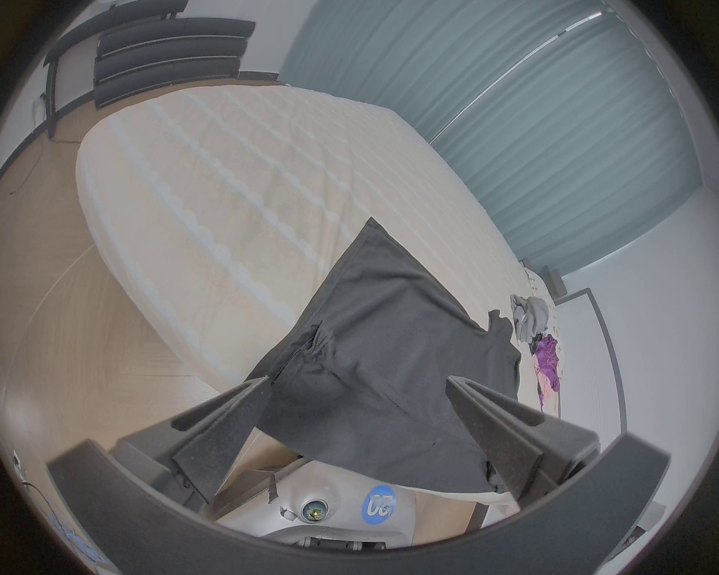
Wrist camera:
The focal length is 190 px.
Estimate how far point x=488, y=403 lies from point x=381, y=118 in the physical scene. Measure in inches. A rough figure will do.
41 inches.

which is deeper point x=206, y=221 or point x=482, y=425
Point x=206, y=221.

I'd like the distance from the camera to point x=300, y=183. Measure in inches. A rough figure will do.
10 inches.

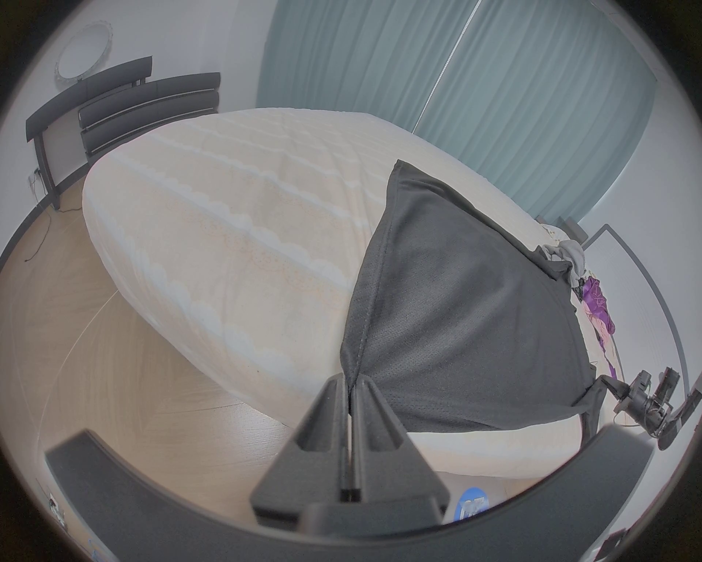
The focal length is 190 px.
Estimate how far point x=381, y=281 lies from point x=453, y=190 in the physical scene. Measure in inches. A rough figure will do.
12 inches.

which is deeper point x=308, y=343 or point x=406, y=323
Point x=406, y=323.

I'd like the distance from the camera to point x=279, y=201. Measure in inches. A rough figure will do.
7 inches.

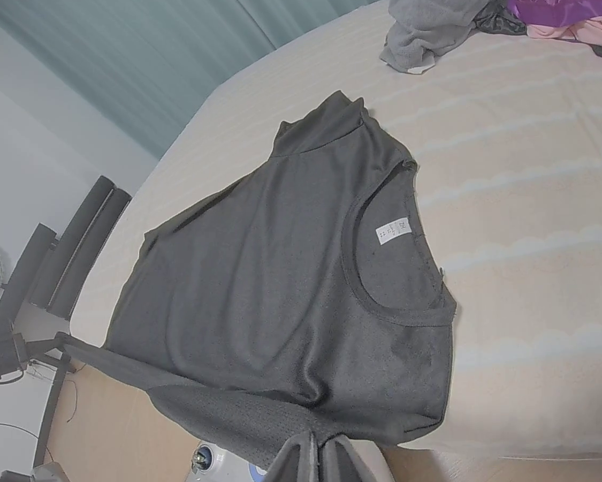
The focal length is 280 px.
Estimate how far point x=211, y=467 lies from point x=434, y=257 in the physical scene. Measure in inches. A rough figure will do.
19 inches.

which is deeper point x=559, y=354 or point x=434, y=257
Point x=434, y=257.

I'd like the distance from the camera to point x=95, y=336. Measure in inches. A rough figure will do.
22 inches.

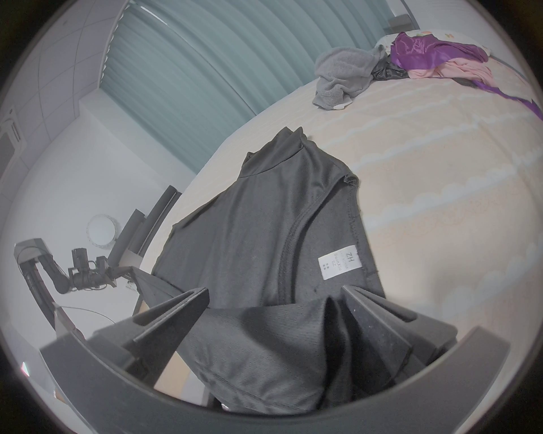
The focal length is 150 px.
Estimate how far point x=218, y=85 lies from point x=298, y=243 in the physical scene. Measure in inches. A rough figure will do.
73 inches.

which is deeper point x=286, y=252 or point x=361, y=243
Point x=286, y=252.

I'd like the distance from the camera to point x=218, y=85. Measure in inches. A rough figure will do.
46 inches.

